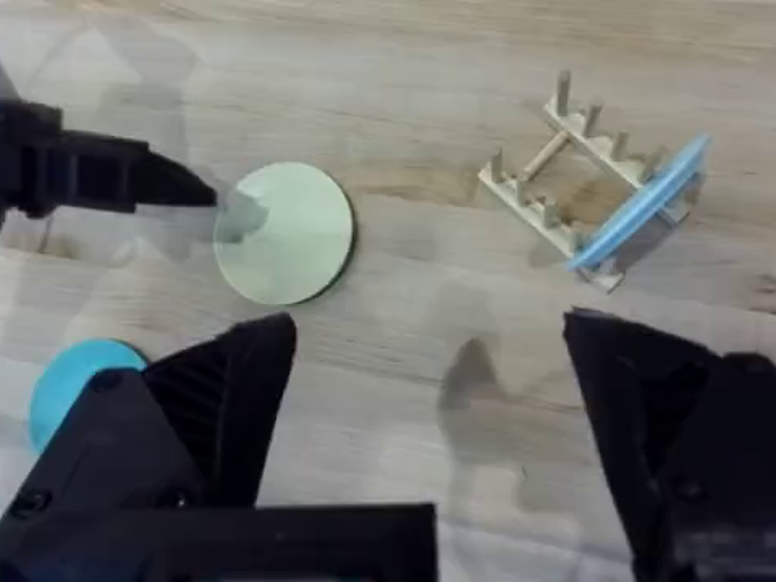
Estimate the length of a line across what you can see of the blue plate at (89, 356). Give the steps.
Real size ≈ 10.1 cm
Edges: (29, 420), (122, 343)
Apparent size = √((122 − 29)² + (420 − 343)²) = 121 px
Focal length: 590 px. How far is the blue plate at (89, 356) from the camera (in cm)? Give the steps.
Depth = focal length × real size ÷ apparent size = 590 × 10.1 ÷ 121 = 49.2 cm
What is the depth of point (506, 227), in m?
0.440
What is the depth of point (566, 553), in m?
0.396
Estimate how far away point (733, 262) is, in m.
0.406
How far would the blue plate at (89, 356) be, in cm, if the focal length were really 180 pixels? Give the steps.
Depth = focal length × real size ÷ apparent size = 180 × 10.1 ÷ 121 = 15.0 cm
